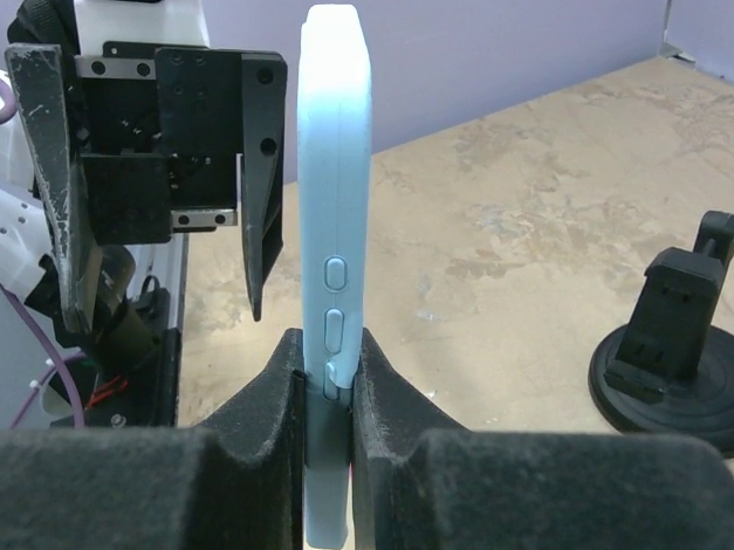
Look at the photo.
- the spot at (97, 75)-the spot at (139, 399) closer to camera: The spot at (97, 75).
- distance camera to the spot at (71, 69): 22.2 centimeters.
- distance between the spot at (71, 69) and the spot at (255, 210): 10.5 centimeters.
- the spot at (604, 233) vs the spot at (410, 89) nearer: The spot at (604, 233).
